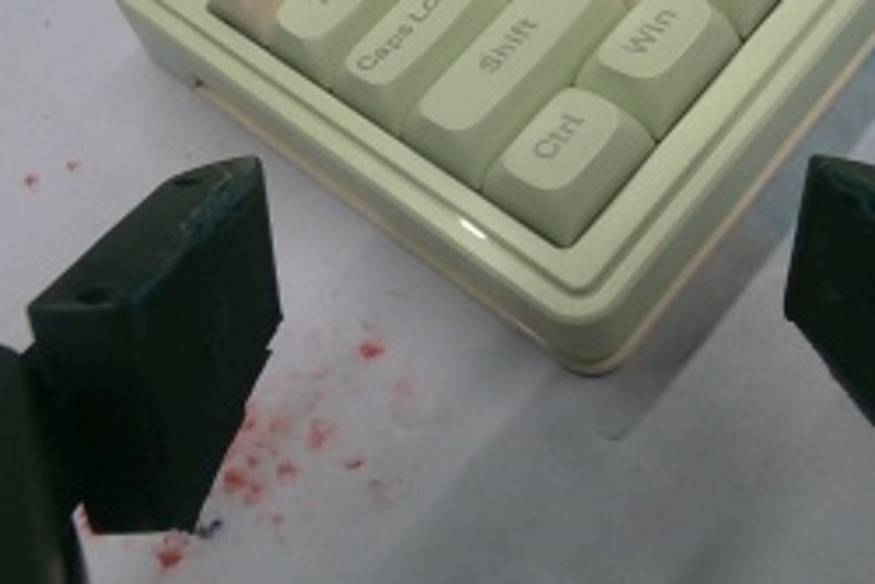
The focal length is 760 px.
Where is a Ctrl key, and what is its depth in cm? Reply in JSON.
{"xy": [582, 145], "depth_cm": 11.4}
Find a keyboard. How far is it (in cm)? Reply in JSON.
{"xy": [537, 29], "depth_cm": 12.6}
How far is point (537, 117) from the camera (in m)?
0.120
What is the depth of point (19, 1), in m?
0.226
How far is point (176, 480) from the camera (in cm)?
7.8
